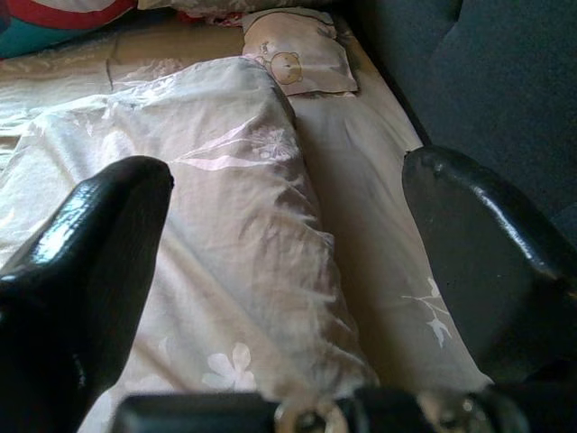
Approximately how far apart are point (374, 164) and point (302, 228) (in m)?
0.268

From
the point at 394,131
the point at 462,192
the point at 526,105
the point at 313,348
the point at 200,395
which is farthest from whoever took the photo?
the point at 394,131

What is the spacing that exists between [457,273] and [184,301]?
236 millimetres

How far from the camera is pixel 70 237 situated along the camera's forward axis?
0.190 ft

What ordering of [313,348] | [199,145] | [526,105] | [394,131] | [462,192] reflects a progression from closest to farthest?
[462,192] < [313,348] < [526,105] < [199,145] < [394,131]

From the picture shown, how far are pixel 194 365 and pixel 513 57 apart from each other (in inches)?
14.67

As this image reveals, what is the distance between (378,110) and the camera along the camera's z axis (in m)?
0.623

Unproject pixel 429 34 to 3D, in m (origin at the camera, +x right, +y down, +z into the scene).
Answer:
(0.186, -0.236, 0.478)

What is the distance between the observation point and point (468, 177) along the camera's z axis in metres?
0.071

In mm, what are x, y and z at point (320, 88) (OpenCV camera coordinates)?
(56, -223, 653)

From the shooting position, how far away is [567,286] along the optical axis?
0.053 metres

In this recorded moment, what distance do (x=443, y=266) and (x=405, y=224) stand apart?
16.03 inches

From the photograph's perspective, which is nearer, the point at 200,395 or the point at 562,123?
the point at 200,395

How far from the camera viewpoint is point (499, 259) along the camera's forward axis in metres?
0.063

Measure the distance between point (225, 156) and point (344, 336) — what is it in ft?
0.706

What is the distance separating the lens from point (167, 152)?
0.407m

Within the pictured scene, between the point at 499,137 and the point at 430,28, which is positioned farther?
the point at 430,28

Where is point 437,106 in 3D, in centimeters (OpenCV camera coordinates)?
(19.9, -14.2, 48.4)

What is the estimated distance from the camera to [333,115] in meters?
0.622

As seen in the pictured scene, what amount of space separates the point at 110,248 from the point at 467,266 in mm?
68

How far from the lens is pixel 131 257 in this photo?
0.073 meters

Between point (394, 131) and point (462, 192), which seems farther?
point (394, 131)

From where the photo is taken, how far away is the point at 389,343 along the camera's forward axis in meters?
0.374
